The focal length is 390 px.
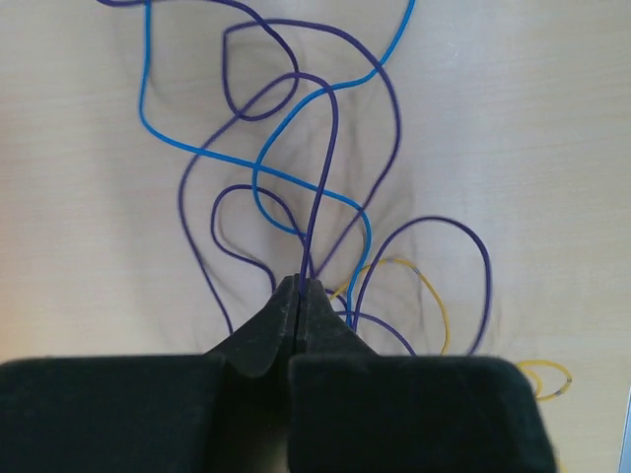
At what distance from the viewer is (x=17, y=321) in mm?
199

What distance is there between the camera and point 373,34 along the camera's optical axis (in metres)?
0.152

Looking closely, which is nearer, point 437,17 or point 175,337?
point 437,17

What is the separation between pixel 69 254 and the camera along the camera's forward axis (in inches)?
7.35

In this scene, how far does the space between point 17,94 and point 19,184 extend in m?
0.040

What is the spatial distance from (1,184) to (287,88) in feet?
0.465

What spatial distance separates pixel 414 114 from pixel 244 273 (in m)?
0.104

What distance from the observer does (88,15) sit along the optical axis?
15.6 centimetres

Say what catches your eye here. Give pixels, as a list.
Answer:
- purple cable [329,149]
- blue cable [198,150]
- yellow cable [436,297]

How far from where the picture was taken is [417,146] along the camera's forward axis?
0.163 metres

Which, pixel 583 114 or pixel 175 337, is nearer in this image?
pixel 583 114

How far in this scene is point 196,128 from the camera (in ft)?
0.545

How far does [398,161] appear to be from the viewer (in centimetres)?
16.5

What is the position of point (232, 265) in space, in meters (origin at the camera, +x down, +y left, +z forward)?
(0.011, 0.041, 0.183)

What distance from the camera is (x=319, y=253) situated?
17.9 cm

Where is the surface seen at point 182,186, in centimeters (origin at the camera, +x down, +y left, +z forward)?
(-2.5, 6.1, 17.4)

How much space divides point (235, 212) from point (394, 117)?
0.081m
